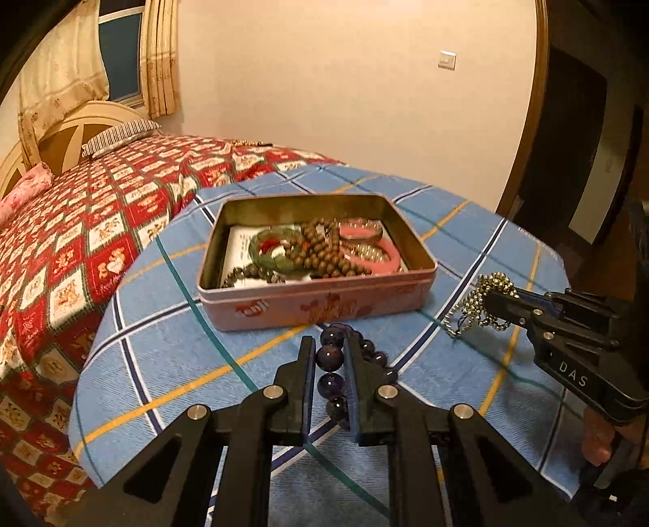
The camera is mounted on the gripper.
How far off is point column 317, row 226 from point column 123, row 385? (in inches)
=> It comes to 9.2 in.
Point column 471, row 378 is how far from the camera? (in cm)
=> Around 16.9 cm.
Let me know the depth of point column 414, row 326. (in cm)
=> 21.0 cm.
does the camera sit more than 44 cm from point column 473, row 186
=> Yes.
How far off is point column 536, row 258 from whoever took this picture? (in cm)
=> Around 28.3 cm.
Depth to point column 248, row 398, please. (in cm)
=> Roughly 7.2 cm.
